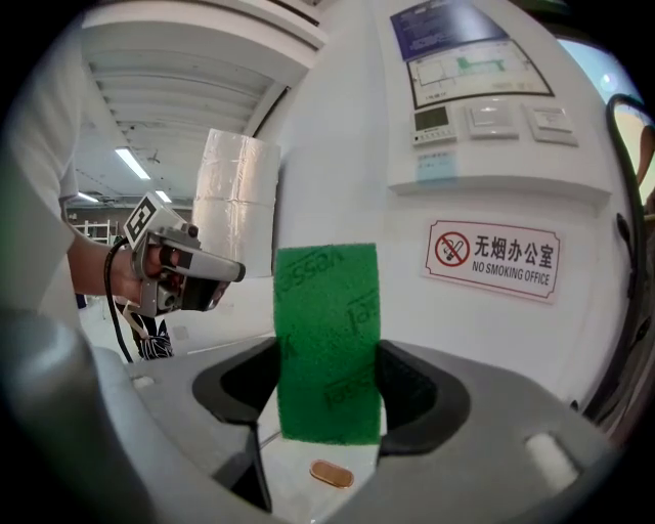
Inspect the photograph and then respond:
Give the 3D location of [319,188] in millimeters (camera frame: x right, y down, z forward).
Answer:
(-32, -268, 538)

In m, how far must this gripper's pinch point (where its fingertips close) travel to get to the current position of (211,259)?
0.134

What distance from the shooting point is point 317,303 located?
105 mm

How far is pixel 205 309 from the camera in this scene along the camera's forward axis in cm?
17.6

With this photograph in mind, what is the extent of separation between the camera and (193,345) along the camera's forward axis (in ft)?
1.501

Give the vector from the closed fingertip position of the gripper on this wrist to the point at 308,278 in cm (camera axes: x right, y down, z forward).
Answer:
(-0.7, -4.1, 0.1)

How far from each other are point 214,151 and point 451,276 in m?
0.935

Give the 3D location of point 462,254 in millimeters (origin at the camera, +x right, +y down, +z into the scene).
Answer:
(251, -13, 237)

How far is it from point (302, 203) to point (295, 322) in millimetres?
600

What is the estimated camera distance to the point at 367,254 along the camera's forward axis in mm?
107

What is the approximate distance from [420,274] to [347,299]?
267 mm

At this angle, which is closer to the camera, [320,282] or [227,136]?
[320,282]

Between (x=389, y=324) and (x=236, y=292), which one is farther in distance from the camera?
(x=236, y=292)

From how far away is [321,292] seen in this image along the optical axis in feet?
0.347

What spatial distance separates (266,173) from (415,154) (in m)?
0.683

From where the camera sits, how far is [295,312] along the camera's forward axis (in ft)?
0.340

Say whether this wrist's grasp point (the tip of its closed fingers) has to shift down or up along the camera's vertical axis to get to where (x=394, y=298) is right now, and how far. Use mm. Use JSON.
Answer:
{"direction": "down", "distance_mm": 34}

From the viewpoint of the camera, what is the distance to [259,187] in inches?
26.34

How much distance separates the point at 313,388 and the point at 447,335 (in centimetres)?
29.8

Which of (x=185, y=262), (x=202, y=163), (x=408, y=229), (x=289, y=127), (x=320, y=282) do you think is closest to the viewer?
(x=320, y=282)

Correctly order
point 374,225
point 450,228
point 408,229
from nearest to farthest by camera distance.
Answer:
point 450,228 → point 408,229 → point 374,225

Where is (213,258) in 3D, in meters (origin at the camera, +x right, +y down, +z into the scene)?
(-0.122, -0.003, 0.142)

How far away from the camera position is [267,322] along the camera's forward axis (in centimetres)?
67.8

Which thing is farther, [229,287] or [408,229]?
[229,287]

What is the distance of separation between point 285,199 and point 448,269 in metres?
0.742

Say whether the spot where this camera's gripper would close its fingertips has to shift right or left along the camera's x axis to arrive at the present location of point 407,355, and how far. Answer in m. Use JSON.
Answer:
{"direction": "right", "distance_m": 0.052}

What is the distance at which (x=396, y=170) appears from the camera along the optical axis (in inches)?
11.21
